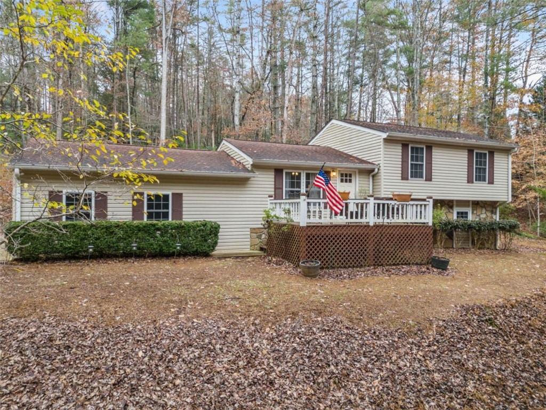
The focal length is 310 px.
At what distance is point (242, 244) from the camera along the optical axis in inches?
412

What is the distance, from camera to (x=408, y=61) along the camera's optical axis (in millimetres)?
21062

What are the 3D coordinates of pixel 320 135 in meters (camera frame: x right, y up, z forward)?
(2.28, 3.30, 14.70)

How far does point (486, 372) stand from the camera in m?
4.08

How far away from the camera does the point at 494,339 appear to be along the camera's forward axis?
4770mm

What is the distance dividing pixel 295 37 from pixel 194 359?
64.6 feet

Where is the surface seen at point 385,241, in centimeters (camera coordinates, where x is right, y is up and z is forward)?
(305, -97, 830)

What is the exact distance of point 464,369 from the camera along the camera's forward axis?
4074 mm

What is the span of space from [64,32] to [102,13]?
1721 centimetres

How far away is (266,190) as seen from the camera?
10602 mm

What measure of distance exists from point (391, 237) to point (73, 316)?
7278 millimetres

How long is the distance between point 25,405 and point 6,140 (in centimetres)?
271

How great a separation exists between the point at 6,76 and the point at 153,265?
14476 millimetres

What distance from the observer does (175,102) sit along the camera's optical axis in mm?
22266

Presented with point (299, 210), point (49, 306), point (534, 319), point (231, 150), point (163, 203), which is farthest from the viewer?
point (231, 150)

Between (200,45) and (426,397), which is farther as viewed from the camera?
(200,45)

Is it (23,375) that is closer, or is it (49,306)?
(23,375)

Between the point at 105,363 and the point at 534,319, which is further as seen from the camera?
the point at 534,319

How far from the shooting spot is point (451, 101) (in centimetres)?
2055

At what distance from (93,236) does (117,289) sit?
3.02m

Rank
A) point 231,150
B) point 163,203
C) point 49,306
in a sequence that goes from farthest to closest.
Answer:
point 231,150, point 163,203, point 49,306

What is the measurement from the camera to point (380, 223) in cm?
830

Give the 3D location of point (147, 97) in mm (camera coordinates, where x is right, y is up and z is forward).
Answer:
(-9146, 7820, 22484)
